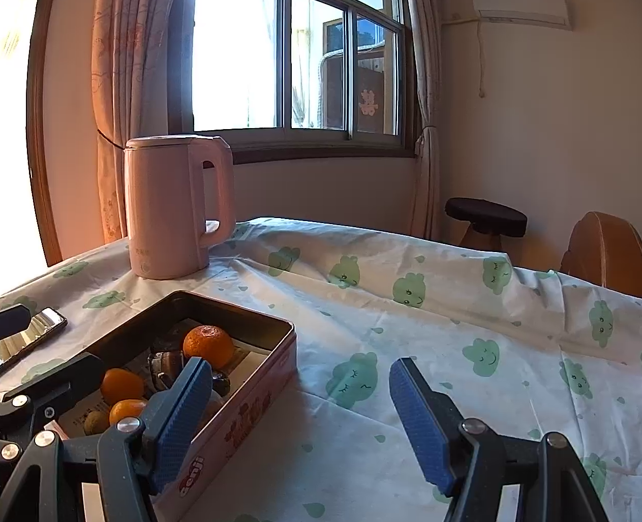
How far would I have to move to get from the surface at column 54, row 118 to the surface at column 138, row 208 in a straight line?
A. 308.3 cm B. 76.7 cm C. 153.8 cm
B
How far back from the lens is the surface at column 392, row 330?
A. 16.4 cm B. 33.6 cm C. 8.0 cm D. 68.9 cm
B
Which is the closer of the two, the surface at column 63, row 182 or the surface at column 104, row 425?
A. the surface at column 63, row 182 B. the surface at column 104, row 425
B
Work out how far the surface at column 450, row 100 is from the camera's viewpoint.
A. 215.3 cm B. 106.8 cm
A
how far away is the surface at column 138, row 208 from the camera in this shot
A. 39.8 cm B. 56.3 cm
A
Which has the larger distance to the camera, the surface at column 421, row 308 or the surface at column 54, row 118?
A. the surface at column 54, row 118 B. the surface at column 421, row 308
A
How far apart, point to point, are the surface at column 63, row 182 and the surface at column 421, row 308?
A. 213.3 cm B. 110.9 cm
B
